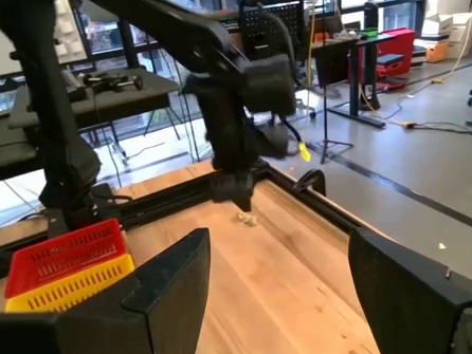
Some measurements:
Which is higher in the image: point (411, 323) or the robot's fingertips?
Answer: the robot's fingertips
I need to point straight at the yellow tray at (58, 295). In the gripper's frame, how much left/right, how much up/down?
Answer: left by 26.5cm, down by 24.0cm
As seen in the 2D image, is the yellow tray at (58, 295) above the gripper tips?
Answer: no
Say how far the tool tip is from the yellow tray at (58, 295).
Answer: 44.7cm
